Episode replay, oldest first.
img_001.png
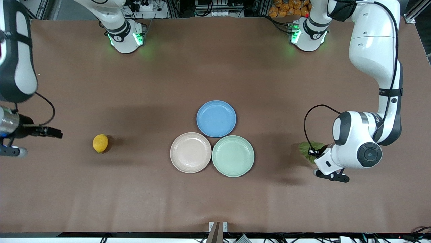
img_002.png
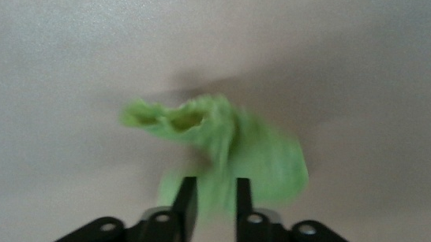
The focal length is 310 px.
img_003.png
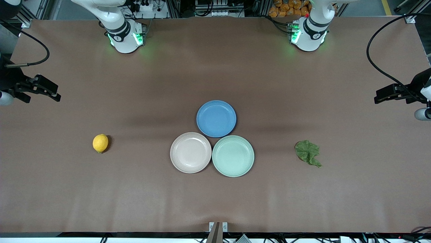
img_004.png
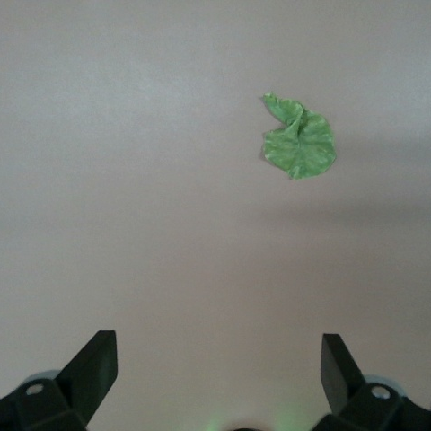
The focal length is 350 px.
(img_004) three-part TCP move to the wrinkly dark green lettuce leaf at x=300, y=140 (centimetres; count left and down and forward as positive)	(-10.2, -15.2, 40.1)
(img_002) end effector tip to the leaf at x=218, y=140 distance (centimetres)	5.9
